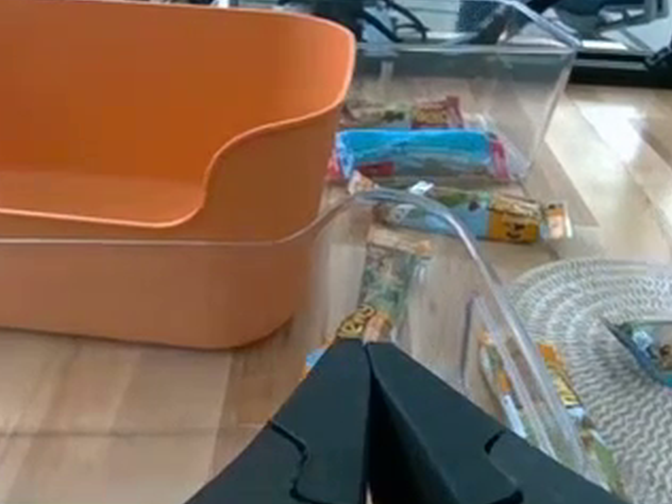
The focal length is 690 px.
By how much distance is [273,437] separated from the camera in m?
0.07

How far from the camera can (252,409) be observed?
28.6cm

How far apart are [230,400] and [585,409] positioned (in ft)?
0.49

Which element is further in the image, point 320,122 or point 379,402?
point 320,122

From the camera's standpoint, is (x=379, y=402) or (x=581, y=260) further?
(x=581, y=260)

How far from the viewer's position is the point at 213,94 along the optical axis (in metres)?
0.41

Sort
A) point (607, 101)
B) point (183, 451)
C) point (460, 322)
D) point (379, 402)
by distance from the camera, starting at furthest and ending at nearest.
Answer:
point (607, 101)
point (460, 322)
point (183, 451)
point (379, 402)

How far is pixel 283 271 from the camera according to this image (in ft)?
0.99

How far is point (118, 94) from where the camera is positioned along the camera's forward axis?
0.42 meters

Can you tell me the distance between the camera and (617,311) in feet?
1.17

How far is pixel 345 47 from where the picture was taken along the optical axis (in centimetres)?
34.9

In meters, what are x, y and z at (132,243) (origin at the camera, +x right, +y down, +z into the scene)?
(-0.080, -0.003, 0.267)

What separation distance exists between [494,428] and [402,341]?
0.25 m

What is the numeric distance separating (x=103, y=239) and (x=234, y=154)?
65 millimetres

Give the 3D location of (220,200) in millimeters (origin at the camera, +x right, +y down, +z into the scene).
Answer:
(-44, -19, 260)

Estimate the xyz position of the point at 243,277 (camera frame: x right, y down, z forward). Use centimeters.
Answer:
(-3.9, 1.1, 29.0)

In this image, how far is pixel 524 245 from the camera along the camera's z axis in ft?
1.38

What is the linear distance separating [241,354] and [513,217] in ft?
0.64

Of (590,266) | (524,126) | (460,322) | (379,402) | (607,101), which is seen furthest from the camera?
(607,101)

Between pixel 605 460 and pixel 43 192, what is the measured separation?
35.9 centimetres

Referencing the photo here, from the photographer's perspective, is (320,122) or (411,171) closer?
(320,122)

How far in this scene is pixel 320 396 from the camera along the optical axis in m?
0.08

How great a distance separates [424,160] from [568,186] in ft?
0.34
